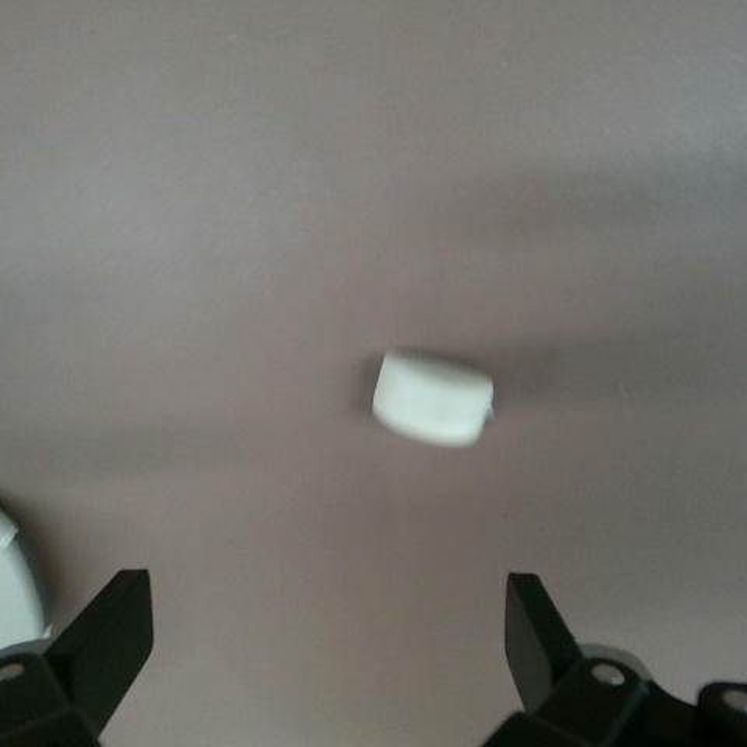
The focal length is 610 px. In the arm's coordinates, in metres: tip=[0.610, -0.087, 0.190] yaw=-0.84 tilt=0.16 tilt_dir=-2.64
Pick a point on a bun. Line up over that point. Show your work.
Bun: at (433, 397)
Where the gripper would land: (359, 405)
Error right in the image ≈ 0.040 m
Error up in the image ≈ 0.014 m
Image right, in the arm's axes = (cos(yaw), sin(yaw)) = (cos(-0.84), sin(-0.84)) = (0.667, -0.745)
Image up, in the arm's axes = (-sin(yaw), cos(yaw)) = (0.745, 0.667)
Move = error right · image right + error up · image up = 0.040 · (0.667, -0.745) + 0.014 · (0.745, 0.667) = (0.037, -0.020) m
Goal = tip + move = (0.610, -0.087) + (0.037, -0.020) = (0.647, -0.107) m
Distance to move = √(0.037² + (-0.020)²) = 0.042 m
Lined up before moving (within 0.02 m)? 0.042 ≥ 0.02, so no
